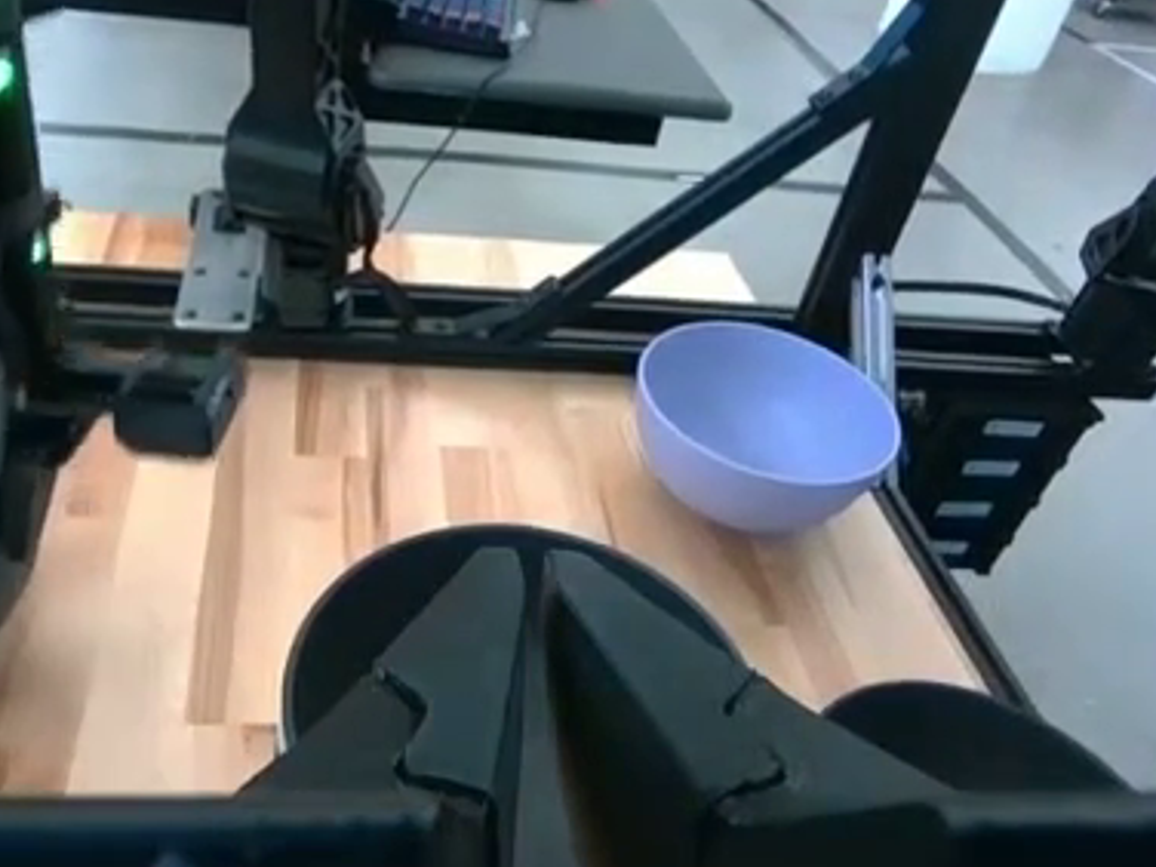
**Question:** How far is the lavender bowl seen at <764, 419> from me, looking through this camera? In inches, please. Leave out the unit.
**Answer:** 24.5

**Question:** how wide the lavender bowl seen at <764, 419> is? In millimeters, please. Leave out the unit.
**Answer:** 148

